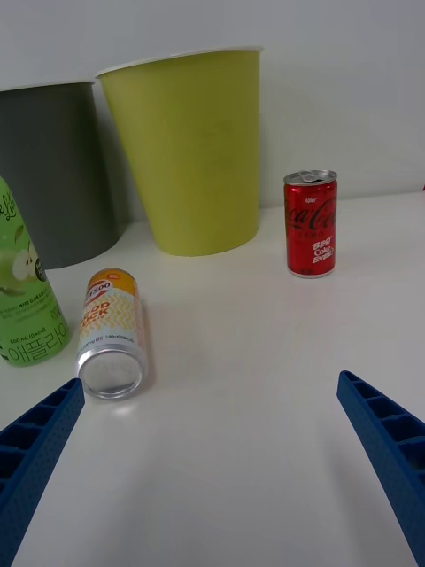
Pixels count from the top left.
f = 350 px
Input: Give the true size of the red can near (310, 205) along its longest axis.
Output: Around 11.2 cm.
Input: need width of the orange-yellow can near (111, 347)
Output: Around 4.9 cm.
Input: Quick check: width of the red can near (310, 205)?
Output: Around 5.0 cm.
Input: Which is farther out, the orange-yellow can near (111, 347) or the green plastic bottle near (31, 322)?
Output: The green plastic bottle.
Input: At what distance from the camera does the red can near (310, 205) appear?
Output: Around 33.6 cm.
